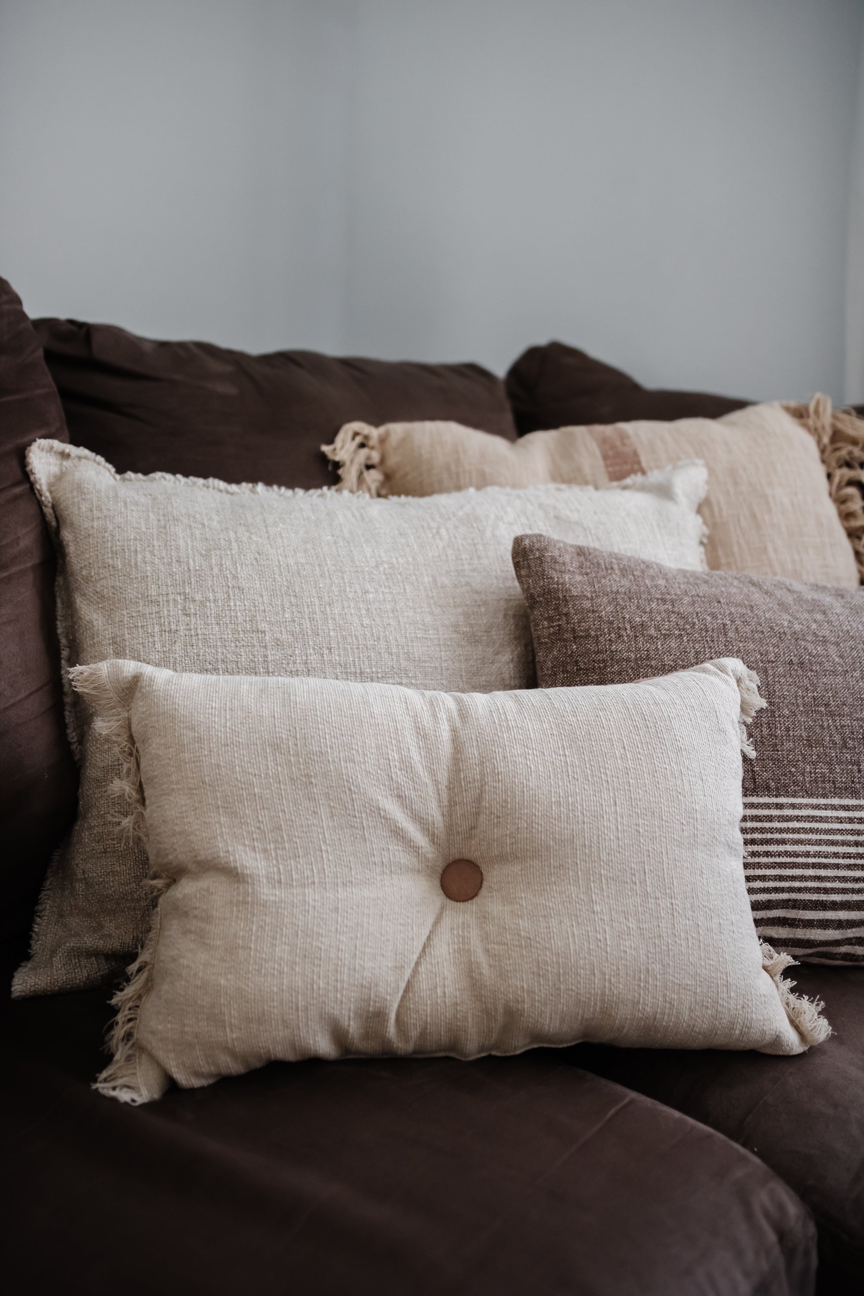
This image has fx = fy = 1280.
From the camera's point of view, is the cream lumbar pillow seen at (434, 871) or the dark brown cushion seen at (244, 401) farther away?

the dark brown cushion

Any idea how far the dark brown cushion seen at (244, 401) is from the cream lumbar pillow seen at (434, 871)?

Straight line: 69.4 centimeters.

